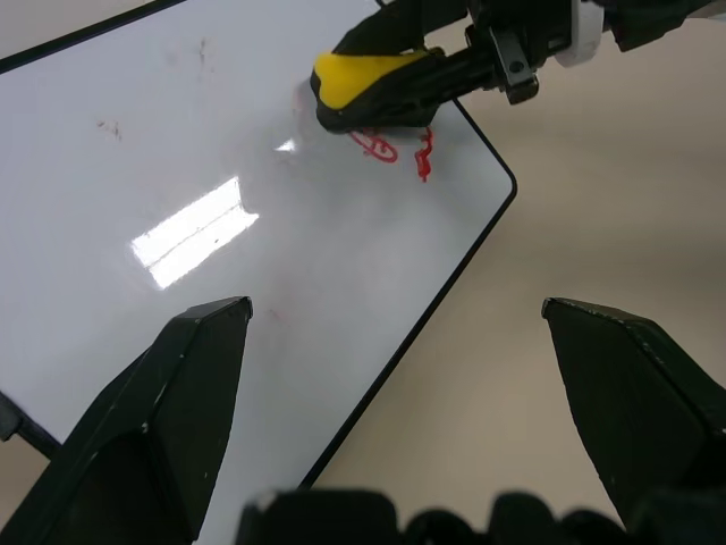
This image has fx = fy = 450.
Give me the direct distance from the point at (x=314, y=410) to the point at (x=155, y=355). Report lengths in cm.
12.3 centimetres
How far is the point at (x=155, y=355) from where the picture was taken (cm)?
6.8 centimetres
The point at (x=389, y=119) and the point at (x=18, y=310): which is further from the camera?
the point at (x=389, y=119)
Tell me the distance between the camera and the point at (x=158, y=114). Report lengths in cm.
18.5 centimetres
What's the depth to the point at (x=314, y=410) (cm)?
18.3 centimetres
